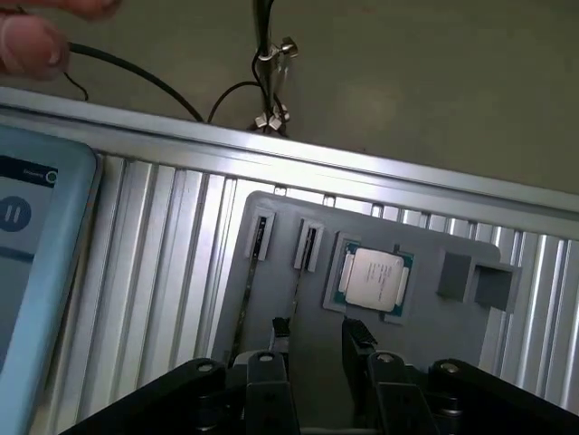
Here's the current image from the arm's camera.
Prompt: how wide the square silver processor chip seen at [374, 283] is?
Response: Best guess: 4.8 centimetres.

